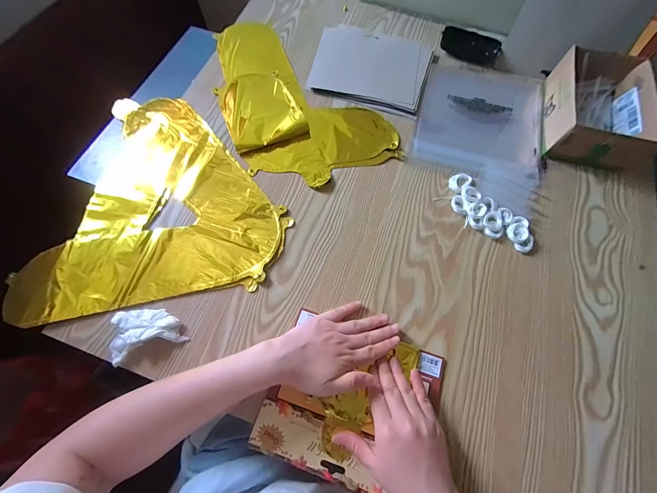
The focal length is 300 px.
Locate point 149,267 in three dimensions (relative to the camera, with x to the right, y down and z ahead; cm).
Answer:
(-24.8, 3.0, 41.1)

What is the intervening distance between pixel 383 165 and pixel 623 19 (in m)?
0.470

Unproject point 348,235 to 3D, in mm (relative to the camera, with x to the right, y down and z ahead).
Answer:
(29, -16, 440)

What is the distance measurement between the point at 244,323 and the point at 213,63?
0.504m

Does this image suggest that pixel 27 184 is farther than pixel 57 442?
Yes

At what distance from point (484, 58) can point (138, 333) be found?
76.1cm

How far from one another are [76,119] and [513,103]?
1.065m

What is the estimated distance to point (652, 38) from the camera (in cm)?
50.9

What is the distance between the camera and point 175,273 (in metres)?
0.408

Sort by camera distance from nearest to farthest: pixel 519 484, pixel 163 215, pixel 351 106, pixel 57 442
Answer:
pixel 57 442
pixel 519 484
pixel 163 215
pixel 351 106

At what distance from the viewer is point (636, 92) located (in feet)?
1.628

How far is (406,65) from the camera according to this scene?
22.55 inches

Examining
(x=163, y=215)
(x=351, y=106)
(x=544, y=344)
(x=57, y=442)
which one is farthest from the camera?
(x=351, y=106)

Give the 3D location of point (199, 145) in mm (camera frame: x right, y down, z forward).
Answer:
(-212, -166, 490)

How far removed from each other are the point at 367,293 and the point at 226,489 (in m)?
0.300

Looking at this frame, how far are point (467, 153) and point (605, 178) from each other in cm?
22.3

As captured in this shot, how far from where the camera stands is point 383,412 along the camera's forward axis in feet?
1.061

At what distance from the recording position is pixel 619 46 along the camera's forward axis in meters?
0.519

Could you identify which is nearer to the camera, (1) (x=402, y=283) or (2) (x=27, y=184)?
(1) (x=402, y=283)

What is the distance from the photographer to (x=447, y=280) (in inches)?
16.36

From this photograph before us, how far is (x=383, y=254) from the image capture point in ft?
1.410

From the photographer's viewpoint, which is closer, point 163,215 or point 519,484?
point 519,484

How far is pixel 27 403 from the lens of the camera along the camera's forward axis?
2.595 feet
